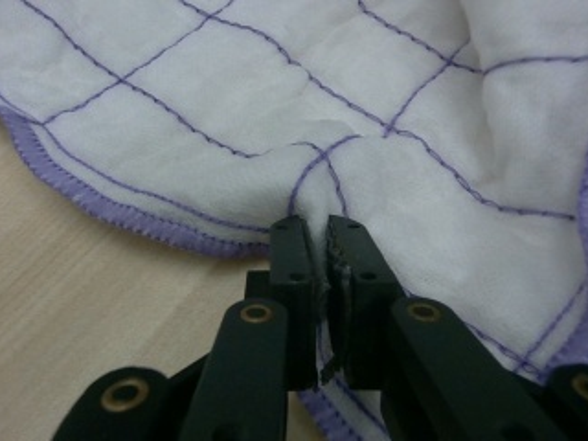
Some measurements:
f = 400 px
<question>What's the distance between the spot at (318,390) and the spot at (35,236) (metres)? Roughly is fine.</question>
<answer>0.09 m</answer>
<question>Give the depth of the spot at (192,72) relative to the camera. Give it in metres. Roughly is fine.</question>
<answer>0.14 m</answer>
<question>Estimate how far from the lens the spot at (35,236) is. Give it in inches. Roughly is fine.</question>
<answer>5 in</answer>
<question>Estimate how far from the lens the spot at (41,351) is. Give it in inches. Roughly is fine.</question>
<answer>4 in</answer>
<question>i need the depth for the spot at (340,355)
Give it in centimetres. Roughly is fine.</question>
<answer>8 cm</answer>
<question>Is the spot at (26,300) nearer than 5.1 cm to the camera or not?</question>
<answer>No</answer>
